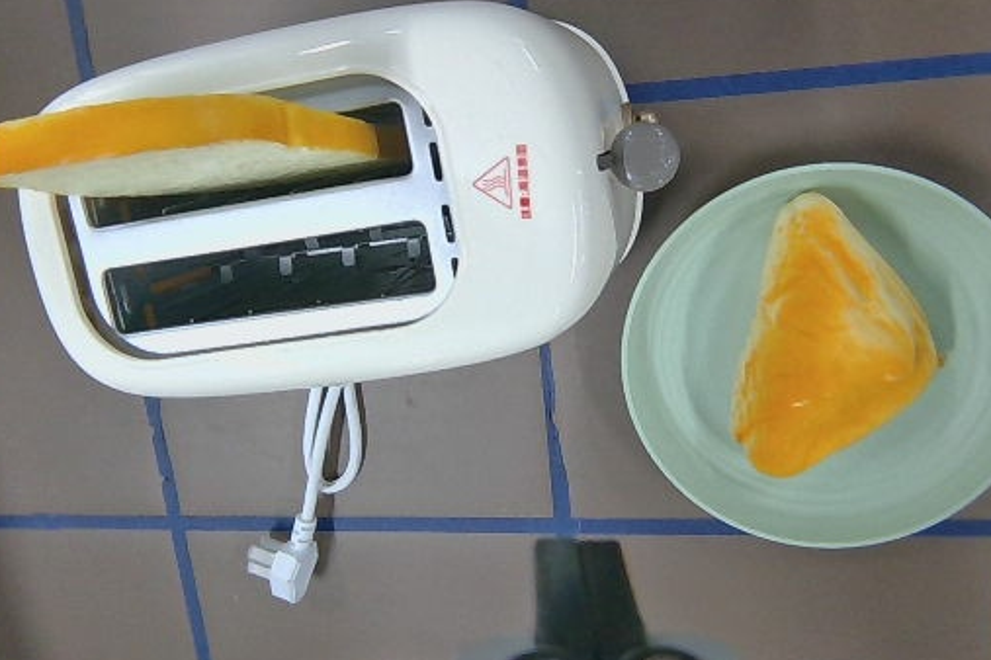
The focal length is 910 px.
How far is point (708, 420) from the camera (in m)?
0.482
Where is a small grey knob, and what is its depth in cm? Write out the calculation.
Location: (644, 159)
Edges: (616, 136), (671, 177)
Size in pixels = sqrt((671 - 616)**2 + (177 - 136)**2) = 69 px
True size ~ 2.4 cm
Distance = focal length * true size / size in pixels = 910 * 2.4 / 69 = 31.7 cm
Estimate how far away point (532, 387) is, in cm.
50.0
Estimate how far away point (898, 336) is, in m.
0.411
